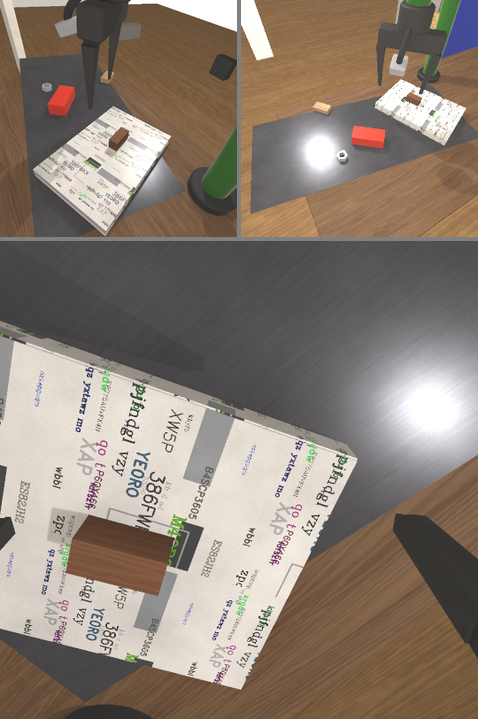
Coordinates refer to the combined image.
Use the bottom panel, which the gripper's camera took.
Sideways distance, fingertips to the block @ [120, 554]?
Roughly 4.6 centimeters left for the block @ [120, 554].

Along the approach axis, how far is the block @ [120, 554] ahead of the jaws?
About 5.9 centimeters along the axis.

